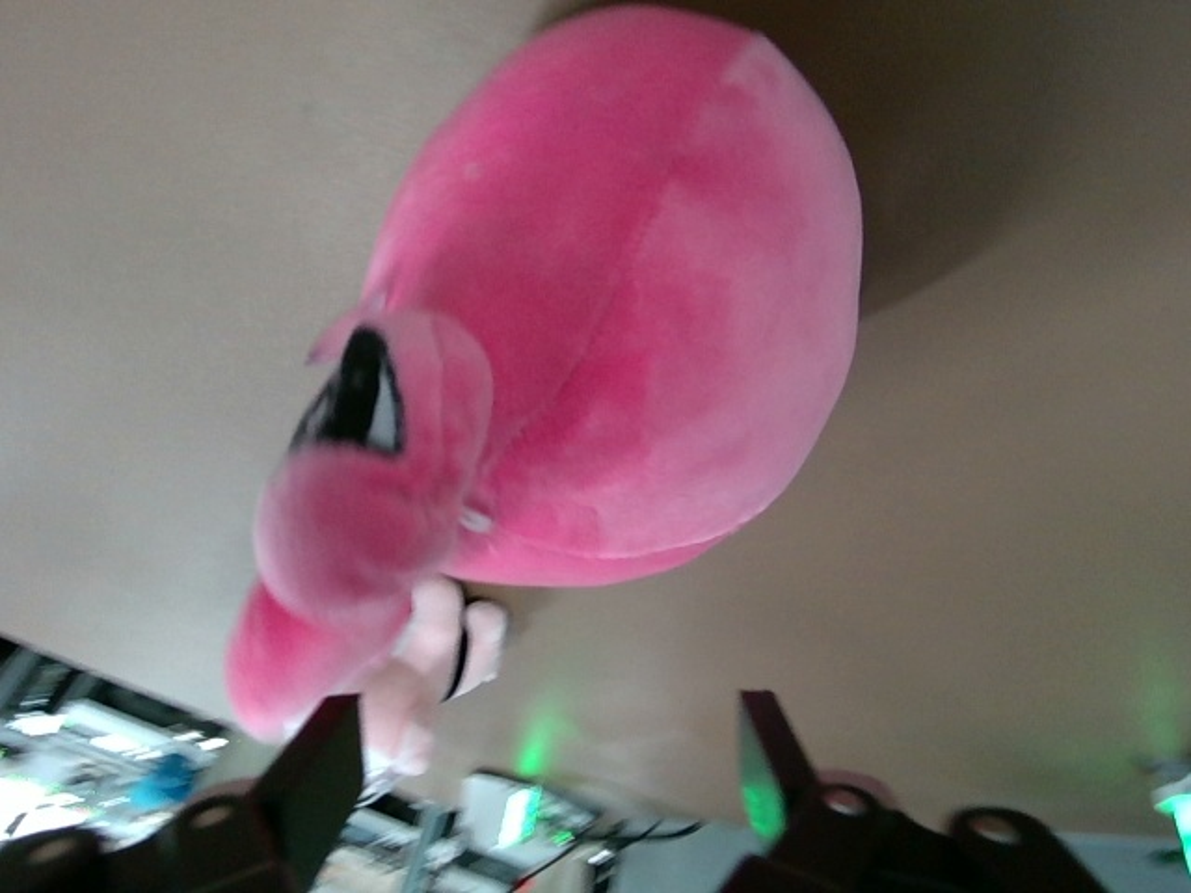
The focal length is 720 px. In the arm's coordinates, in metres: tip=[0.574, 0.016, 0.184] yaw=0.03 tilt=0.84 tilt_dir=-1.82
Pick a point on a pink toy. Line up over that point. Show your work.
Pink toy: at (592, 352)
Where the gripper would land: (706, 241)
Error right in the picture ≈ -0.005 m
Error up in the picture ≈ 0.065 m (as if seen from straight overhead; perspective puts the point's pixel below the landing spot)
Picture right, in the arm's axes = (cos(yaw), sin(yaw)) = (cos(0.03), sin(0.03)) = (1.000, 0.030)
Picture up, in the arm's axes = (-sin(yaw), cos(yaw)) = (-0.030, 1.000)
Move = error right × picture right + error up × picture up = -0.005 × (1.000, 0.030) + 0.065 × (-0.030, 1.000) = (-0.007, 0.065) m
New position = tip + move = (0.574, 0.016) + (-0.007, 0.065) = (0.567, 0.081) m
Distance to move = √((-0.007)² + 0.065²) = 0.065 m
Already lined up (within 0.02 m)? 0.065 ≥ 0.02, so no
